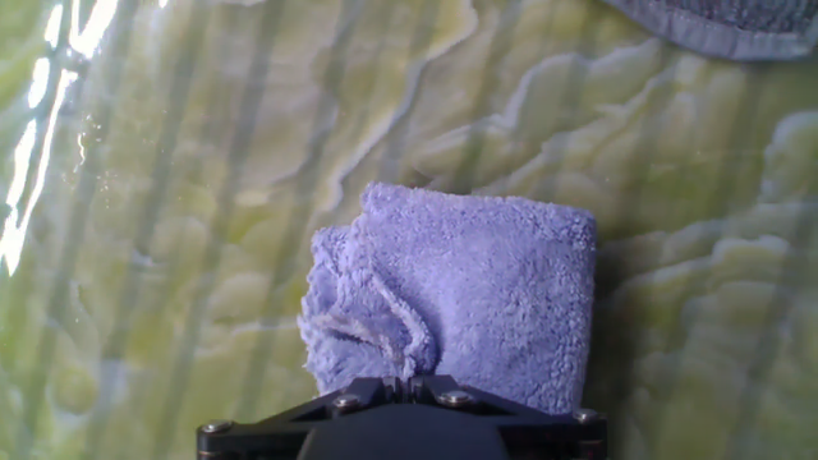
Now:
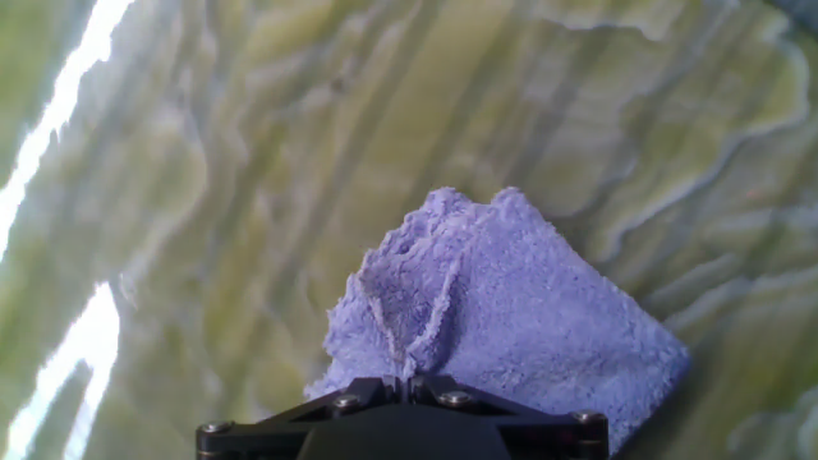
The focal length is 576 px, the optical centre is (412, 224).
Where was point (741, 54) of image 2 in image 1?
out of view
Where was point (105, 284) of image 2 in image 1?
out of view
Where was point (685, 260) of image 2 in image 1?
hidden
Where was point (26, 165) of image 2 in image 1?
out of view
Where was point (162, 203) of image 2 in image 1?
out of view
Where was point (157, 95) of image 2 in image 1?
out of view
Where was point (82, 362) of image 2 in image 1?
out of view
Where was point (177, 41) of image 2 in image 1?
out of view
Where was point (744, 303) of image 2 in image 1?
hidden
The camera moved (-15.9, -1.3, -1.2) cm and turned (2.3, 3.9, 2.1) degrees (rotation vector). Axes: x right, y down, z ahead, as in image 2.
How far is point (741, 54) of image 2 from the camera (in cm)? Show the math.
Match in image 1: out of view, so can't triangulate
Estimated depth: about 30.6 cm
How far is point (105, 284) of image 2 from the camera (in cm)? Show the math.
Match in image 1: out of view, so can't triangulate
Estimated depth: about 32.8 cm
